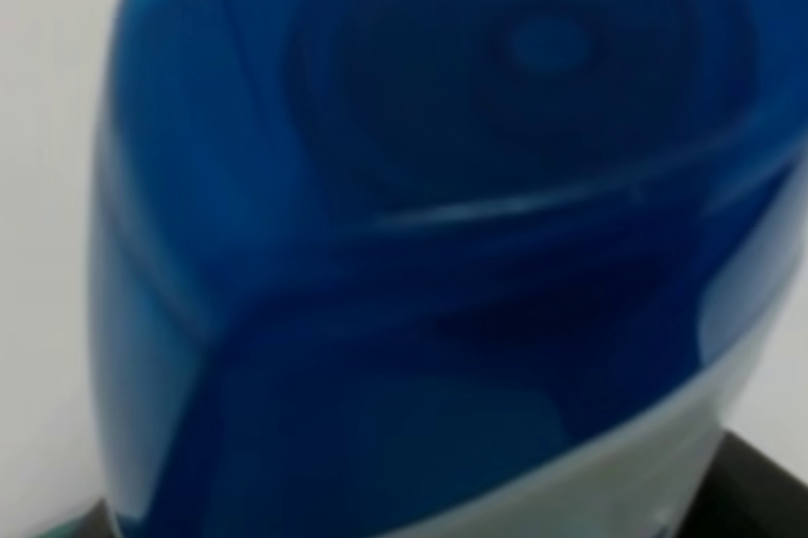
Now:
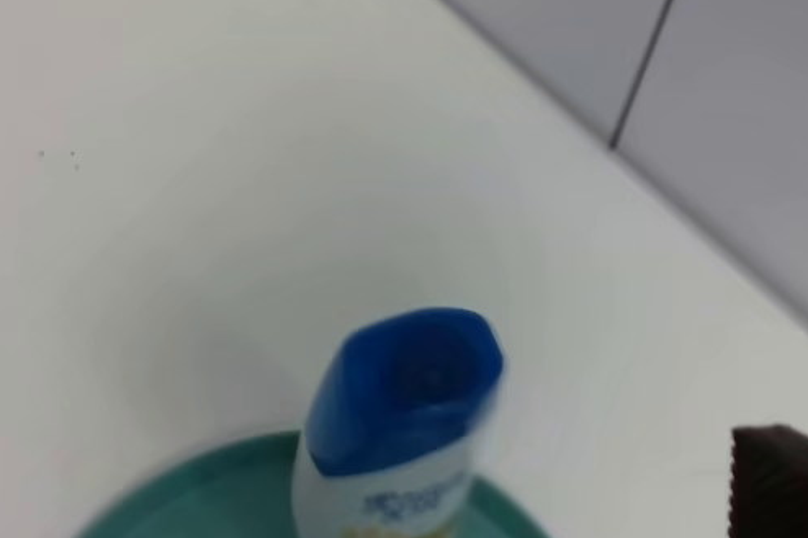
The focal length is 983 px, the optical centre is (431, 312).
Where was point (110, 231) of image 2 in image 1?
out of view
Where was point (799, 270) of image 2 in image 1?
out of view
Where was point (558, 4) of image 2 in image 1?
out of view
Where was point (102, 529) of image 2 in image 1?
out of view
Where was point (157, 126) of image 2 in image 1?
out of view
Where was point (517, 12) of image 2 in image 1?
out of view
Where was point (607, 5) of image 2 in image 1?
out of view
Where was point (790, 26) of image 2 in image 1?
out of view
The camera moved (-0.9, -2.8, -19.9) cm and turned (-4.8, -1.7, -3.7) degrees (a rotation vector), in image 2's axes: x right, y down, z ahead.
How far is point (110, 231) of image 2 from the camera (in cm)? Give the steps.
In image 1: out of view, so can't triangulate
Depth by eye ≈ 45.6 cm
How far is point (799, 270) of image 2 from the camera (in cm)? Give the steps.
In image 1: out of view, so can't triangulate
Depth by eye ≈ 49.1 cm
